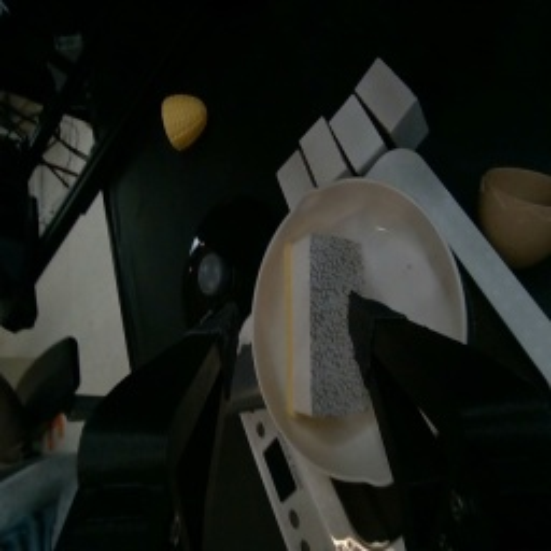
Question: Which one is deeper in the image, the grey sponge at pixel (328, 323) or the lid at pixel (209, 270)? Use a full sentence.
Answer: Of the lid at pixel (209, 270) and the grey sponge at pixel (328, 323), the camera is farther from the lid.

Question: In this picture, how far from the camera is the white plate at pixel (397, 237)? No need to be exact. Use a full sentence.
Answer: As far as I can tell, the white plate at pixel (397, 237) is 188 mm from the camera.

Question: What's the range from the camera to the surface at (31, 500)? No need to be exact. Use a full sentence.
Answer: Relative to the camera, the surface at (31, 500) sits at a depth of 613 mm.

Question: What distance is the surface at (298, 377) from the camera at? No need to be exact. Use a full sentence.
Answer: The distance from the camera to the surface at (298, 377) is 185 mm.

